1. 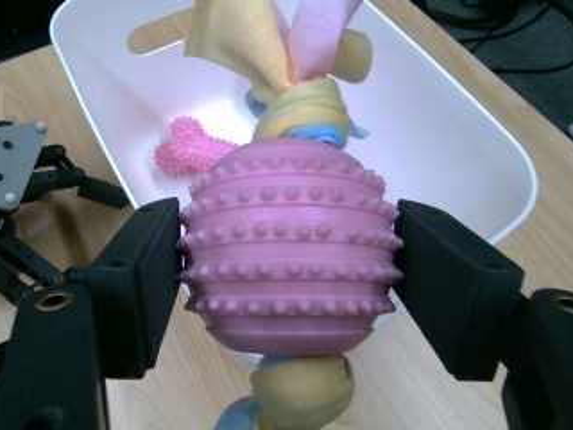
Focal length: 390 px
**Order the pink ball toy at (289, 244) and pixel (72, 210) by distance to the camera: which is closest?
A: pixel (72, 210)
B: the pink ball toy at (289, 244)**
B: the pink ball toy at (289, 244)

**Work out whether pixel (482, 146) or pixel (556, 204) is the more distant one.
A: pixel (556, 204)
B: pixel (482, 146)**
A: pixel (556, 204)

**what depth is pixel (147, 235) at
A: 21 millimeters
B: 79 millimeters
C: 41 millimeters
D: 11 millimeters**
B: 79 millimeters

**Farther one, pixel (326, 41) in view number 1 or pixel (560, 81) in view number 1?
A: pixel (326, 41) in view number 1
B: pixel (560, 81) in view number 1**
B: pixel (560, 81) in view number 1

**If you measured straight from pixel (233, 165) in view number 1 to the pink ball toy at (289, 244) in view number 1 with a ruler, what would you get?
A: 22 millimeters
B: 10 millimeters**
A: 22 millimeters

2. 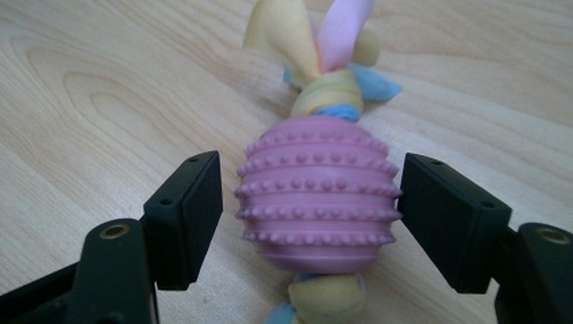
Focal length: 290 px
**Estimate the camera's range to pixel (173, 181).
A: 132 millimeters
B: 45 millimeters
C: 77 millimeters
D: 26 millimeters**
C: 77 millimeters

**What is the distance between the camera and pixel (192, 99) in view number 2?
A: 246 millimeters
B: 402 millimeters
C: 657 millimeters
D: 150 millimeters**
D: 150 millimeters

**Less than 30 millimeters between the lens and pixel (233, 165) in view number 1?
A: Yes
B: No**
B: No

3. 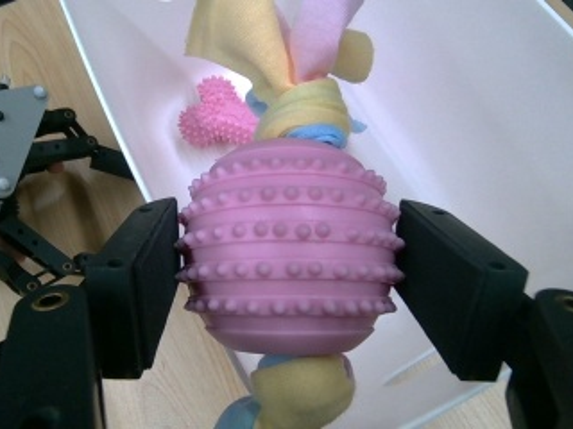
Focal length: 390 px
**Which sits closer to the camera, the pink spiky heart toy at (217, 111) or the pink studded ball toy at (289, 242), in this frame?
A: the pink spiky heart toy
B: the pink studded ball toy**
B: the pink studded ball toy

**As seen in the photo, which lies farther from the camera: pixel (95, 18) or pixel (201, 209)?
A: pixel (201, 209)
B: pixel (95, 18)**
B: pixel (95, 18)

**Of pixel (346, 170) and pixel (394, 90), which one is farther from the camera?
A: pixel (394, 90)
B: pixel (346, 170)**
A: pixel (394, 90)

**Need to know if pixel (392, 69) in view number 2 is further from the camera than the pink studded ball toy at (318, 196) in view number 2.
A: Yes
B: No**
A: Yes

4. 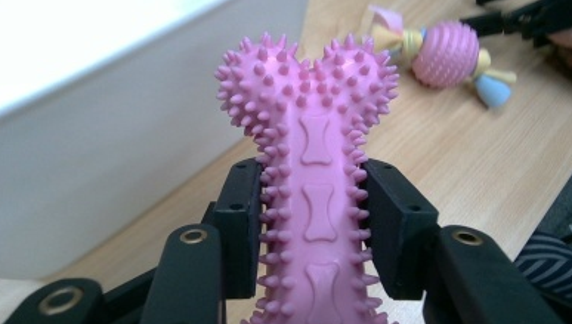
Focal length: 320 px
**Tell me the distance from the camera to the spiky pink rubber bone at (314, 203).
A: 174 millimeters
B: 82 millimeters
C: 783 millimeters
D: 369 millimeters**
B: 82 millimeters

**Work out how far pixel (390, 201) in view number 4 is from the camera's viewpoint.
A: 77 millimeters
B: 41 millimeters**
A: 77 millimeters

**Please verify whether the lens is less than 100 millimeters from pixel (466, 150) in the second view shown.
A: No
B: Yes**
A: No

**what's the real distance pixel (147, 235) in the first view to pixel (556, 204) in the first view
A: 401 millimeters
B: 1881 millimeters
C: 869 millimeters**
A: 401 millimeters

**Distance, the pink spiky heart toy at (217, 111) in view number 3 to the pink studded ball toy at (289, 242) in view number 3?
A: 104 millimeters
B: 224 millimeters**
B: 224 millimeters

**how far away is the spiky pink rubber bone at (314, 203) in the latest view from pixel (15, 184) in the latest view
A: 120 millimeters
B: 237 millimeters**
A: 120 millimeters

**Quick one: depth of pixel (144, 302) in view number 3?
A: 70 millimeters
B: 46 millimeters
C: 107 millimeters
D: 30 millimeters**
A: 70 millimeters

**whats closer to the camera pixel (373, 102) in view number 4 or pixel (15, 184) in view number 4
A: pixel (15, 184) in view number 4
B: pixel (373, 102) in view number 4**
B: pixel (373, 102) in view number 4

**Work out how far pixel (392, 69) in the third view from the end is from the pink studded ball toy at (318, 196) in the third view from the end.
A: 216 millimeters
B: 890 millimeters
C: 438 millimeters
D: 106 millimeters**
D: 106 millimeters

